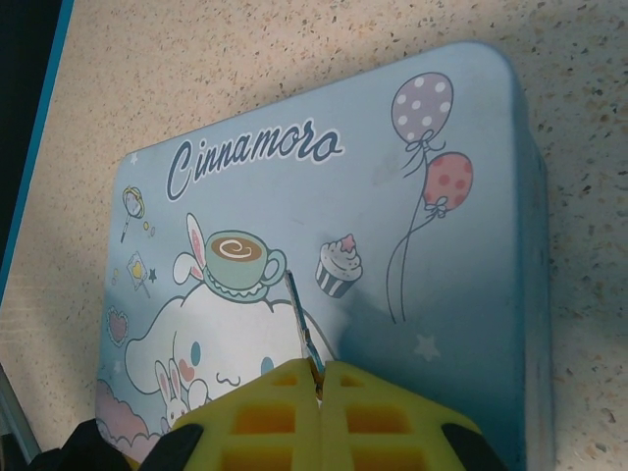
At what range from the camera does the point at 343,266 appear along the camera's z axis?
100 millimetres

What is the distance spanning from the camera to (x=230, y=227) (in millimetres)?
128

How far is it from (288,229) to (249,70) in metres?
0.176

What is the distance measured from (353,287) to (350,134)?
4.1 centimetres

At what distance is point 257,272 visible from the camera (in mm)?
119

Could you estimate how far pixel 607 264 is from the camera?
0.413 ft

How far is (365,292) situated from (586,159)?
0.326 ft

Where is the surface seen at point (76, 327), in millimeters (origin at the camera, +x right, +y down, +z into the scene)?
(-228, 84, 363)

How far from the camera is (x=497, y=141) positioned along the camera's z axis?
80mm

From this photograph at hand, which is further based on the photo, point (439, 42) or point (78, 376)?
point (78, 376)

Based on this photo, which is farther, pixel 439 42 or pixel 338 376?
pixel 439 42

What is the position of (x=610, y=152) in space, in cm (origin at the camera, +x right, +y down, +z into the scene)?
(10.0, -2.9, 12.9)

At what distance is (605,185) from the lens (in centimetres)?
12.8

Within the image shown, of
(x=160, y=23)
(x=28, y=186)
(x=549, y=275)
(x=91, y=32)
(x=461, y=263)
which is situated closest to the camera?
(x=461, y=263)

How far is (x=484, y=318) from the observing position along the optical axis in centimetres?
7.8

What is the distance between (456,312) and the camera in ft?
0.267

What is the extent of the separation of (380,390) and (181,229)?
0.100 m

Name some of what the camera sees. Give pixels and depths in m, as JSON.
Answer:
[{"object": "key", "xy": [300, 312], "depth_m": 0.105}, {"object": "pale-blue cartoon tin", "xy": [412, 226], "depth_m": 0.089}]
